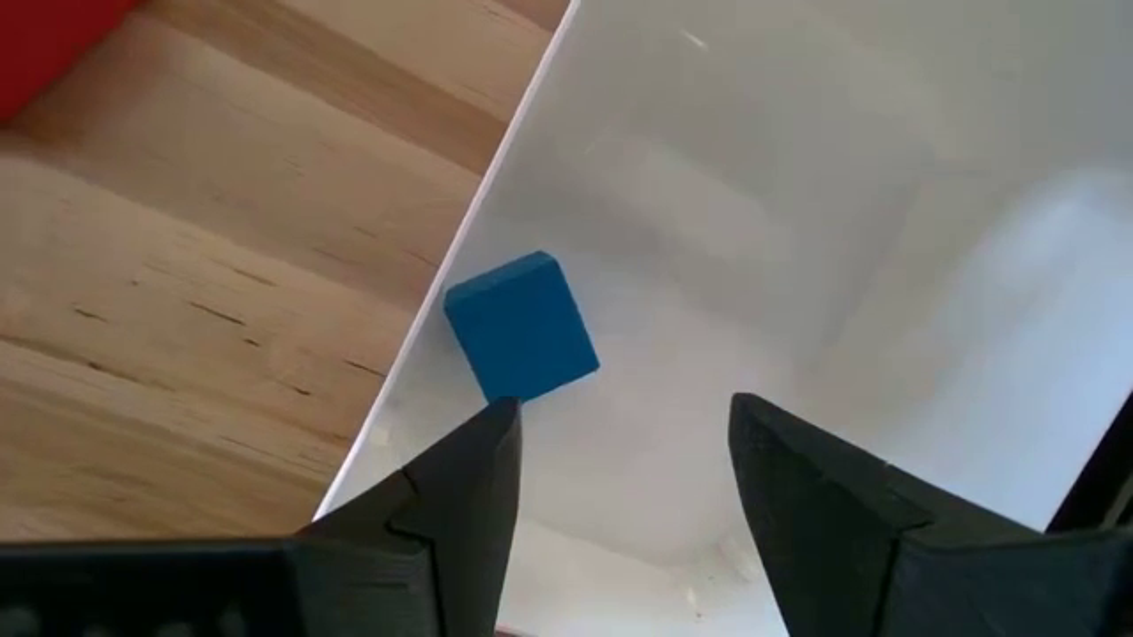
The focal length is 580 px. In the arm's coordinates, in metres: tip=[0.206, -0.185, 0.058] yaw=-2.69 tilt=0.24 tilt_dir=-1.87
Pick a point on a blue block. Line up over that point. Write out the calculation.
Blue block: at (514, 315)
Spot straight below the gripper: (592, 364)
Gap right in the image ≈ -0.020 m
Gap up in the image ≈ 0.013 m
Image right, in the arm's axes = (cos(yaw), sin(yaw)) = (cos(-2.69), sin(-2.69)) = (-0.900, -0.436)
Image up, in the arm's axes = (-sin(yaw), cos(yaw)) = (0.436, -0.900)
Move = gap right × image right + gap up × image up = -0.020 × (-0.900, -0.436) + 0.013 × (0.436, -0.900) = (0.024, -0.003) m
Goal = tip + move = (0.206, -0.185) + (0.024, -0.003) = (0.230, -0.188) m
Length of the move = √(0.024² + (-0.003)²) = 0.024 m
Lined up already (within 0.02 m)? 0.024 ≥ 0.02, so no
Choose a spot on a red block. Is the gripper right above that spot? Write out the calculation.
Red block: at (48, 27)
Spot straight below the gripper: (592, 364)
Gap right in the image ≈ -0.119 m
Gap up in the image ≈ 0.079 m
Image right, in the arm's axes = (cos(yaw), sin(yaw)) = (cos(-2.69), sin(-2.69)) = (-0.900, -0.436)
Image up, in the arm's axes = (-sin(yaw), cos(yaw)) = (0.436, -0.900)
Move = gap right × image right + gap up × image up = -0.119 × (-0.900, -0.436) + 0.079 × (0.436, -0.900) = (0.142, -0.019) m
Goal = tip + move = (0.206, -0.185) + (0.142, -0.019) = (0.348, -0.204) m
Length of the move = √(0.142² + (-0.019)²) = 0.143 m
Lined up (within 0.02 m)? 0.143 ≥ 0.02, so no
